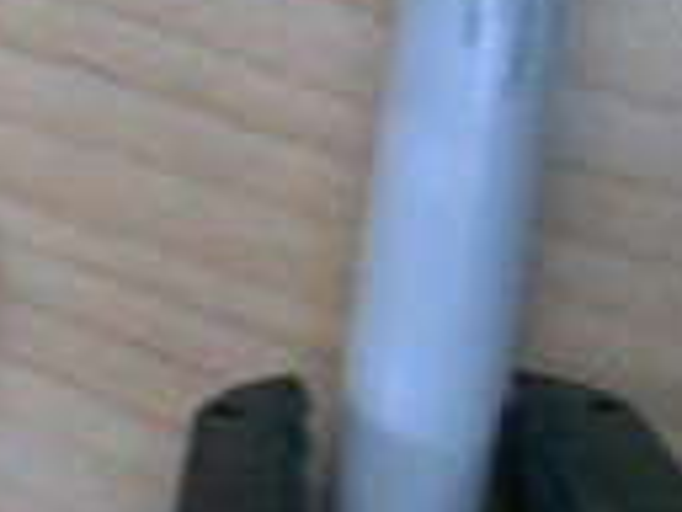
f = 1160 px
> Is it the point at [396, 376] or the point at [146, 45] that's closer to the camera? Reply in plain English.
The point at [396, 376].
> Is it the point at [61, 290] or the point at [476, 301] that's closer to the camera? Reply in plain English.
The point at [476, 301].
> What's the distance to the red-capped marker at [450, 200] from the camera position? Reply in plain English.
It's 3.9 inches away.
> what's the real distance the red-capped marker at [450, 200] to the point at [135, 365]
Reply in plain English.
Roughly 1.4 inches.
> Work out how far the point at [114, 104] is from the camera's viewpoint. Reply in plain English.
I'd say 4.6 inches.
> If I'm looking through this camera, how far away is the point at [546, 146]? Reply in plain English.
I'd say 4.1 inches.
> How much is the distance from the point at [476, 301] to the point at [546, 146]? Reply in plain English.
Close to 0.9 inches.
> Need depth of the point at [135, 365] from the camera. Reply in plain English.
It's roughly 4.5 inches from the lens.
